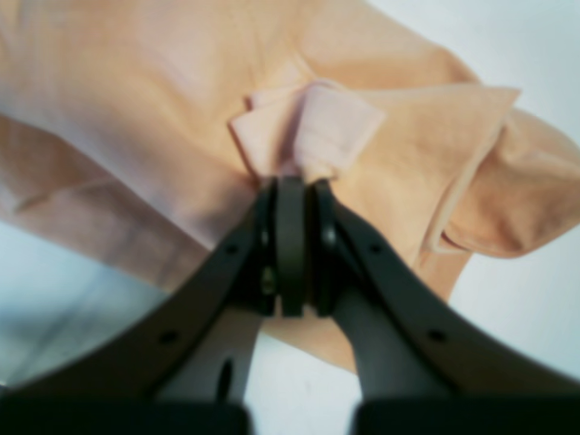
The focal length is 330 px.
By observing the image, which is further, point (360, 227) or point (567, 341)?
point (567, 341)

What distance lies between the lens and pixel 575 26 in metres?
0.170

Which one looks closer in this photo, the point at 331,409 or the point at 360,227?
the point at 360,227

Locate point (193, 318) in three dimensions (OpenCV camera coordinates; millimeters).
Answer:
(-18, 19, 63)

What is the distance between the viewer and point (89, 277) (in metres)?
0.171

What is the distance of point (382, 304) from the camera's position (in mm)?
65

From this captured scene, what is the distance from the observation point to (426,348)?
0.054 metres

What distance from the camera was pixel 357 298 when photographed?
0.258 feet

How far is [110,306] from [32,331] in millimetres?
41

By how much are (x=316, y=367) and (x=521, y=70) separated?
20.7 centimetres

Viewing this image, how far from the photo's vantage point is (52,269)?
0.550ft

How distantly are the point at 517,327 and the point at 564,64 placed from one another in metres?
0.169

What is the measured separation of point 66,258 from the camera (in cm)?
16.7

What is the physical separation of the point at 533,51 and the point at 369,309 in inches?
7.33

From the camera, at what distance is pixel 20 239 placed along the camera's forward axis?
0.530ft

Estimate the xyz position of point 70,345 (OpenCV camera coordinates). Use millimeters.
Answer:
(-116, 68, 179)

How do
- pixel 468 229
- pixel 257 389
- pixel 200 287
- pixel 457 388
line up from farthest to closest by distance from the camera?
pixel 257 389
pixel 468 229
pixel 200 287
pixel 457 388

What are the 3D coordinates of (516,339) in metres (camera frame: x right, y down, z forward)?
(0.161, 0.087, 0.227)

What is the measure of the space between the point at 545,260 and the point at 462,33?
15.4cm

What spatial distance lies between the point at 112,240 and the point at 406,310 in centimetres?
12.9

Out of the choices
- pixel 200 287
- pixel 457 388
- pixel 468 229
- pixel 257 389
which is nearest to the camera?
pixel 457 388

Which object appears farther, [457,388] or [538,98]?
[538,98]

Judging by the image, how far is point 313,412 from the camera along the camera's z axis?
0.703 ft
